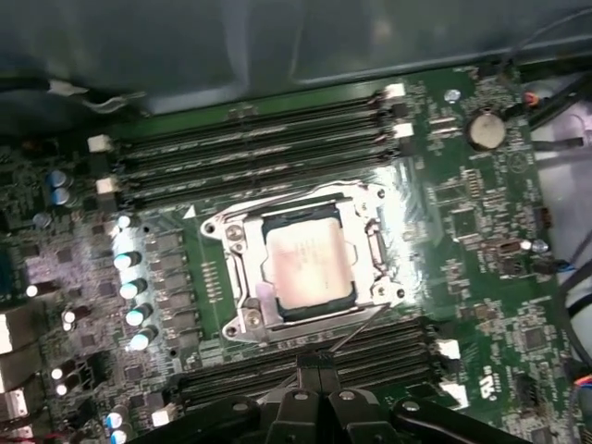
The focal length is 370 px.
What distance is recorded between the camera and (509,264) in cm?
20.8

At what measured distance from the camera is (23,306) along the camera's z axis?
0.171 metres

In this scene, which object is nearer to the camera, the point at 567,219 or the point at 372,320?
the point at 372,320

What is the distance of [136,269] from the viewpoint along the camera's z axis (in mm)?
189

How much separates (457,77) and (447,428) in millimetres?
185

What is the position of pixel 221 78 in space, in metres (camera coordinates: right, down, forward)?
(-0.034, -0.069, 0.170)

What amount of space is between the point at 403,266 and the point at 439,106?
3.64 inches

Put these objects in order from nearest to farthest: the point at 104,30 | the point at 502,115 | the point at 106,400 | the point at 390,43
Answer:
the point at 104,30 < the point at 390,43 < the point at 106,400 < the point at 502,115

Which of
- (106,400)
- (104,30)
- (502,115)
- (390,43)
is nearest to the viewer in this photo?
(104,30)

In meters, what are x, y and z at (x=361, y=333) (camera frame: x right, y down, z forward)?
(0.036, 0.058, 0.199)

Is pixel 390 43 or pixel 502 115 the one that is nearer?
pixel 390 43

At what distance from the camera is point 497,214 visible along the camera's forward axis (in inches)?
8.25

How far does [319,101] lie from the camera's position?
0.648ft

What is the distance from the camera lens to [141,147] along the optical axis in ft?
0.611

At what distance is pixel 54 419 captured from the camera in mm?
184

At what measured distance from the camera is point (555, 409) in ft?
0.699

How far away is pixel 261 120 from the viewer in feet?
0.632

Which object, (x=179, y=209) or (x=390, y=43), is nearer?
(x=390, y=43)

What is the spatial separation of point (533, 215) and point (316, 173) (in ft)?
0.427

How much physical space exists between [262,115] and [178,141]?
0.045m

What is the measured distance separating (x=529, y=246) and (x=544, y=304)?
4.1 centimetres

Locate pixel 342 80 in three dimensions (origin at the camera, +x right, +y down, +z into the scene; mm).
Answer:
(26, -77, 196)

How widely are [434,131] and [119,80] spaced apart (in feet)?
0.529
